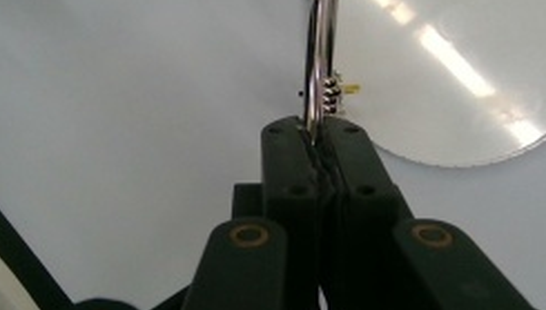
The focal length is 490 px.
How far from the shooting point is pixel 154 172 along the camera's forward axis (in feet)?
1.103

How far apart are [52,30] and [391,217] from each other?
334mm

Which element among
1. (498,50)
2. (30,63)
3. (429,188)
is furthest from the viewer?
(30,63)

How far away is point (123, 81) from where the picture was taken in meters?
0.336

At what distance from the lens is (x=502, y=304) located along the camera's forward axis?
0.192 feet

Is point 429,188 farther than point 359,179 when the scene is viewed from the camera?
Yes

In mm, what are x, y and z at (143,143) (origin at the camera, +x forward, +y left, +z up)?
(336, 90, 8)

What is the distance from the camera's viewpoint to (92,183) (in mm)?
346

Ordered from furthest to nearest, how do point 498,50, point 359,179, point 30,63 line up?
1. point 30,63
2. point 498,50
3. point 359,179

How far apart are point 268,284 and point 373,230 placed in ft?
0.082

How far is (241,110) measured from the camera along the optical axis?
321 millimetres

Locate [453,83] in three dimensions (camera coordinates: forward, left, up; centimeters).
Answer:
(28.4, -10.6, 4.2)

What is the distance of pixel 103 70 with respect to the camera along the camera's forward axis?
0.338m

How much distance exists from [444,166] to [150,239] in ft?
0.660

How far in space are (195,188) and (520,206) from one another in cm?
20.5

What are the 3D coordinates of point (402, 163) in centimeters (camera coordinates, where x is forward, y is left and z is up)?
(30.4, -8.1, -0.5)

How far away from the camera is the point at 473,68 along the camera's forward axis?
0.926ft

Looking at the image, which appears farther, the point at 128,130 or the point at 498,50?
the point at 128,130

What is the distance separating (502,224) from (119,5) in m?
0.289

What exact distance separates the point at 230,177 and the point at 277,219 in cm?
24.7

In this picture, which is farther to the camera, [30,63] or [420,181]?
[30,63]

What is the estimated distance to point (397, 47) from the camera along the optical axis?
288 millimetres

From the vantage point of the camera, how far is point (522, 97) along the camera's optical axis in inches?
10.95
